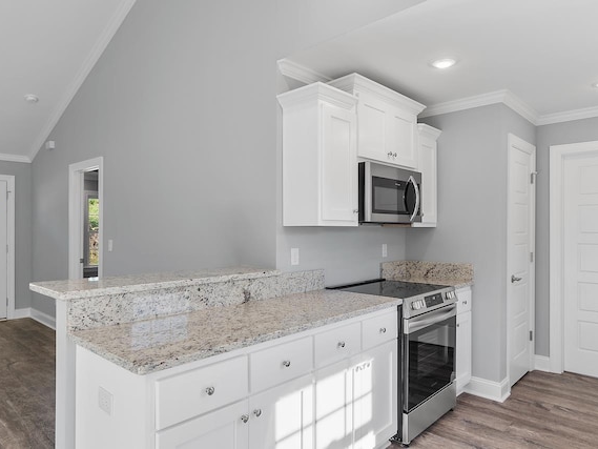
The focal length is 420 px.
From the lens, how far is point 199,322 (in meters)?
2.02

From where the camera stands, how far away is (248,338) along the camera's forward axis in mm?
1736

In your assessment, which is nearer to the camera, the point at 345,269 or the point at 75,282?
the point at 75,282

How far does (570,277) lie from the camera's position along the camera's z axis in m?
3.92

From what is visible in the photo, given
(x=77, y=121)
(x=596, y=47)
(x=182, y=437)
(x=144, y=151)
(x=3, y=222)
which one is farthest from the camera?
(x=3, y=222)

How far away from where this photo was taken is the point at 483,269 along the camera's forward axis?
3.43 meters

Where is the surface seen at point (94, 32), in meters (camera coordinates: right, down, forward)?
(-2.14, -2.01, 4.50)

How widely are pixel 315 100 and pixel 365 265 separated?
5.00 feet

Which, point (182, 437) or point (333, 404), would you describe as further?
point (333, 404)

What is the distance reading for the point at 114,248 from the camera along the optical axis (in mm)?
4442

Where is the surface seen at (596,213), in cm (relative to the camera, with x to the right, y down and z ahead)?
(269, -9, 377)

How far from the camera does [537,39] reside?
2.40 m

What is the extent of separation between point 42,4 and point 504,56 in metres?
4.07

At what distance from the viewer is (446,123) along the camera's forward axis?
3677mm

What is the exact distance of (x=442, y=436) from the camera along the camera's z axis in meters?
2.72

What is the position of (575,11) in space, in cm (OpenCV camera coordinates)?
(139, -107, 209)

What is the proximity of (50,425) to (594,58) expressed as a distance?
14.0 ft

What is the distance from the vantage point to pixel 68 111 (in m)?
5.25

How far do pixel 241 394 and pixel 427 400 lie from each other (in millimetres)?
1594

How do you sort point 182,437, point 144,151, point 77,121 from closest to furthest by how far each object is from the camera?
point 182,437, point 144,151, point 77,121

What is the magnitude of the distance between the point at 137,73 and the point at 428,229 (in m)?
3.14

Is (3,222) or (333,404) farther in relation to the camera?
(3,222)

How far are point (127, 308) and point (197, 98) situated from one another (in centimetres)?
200
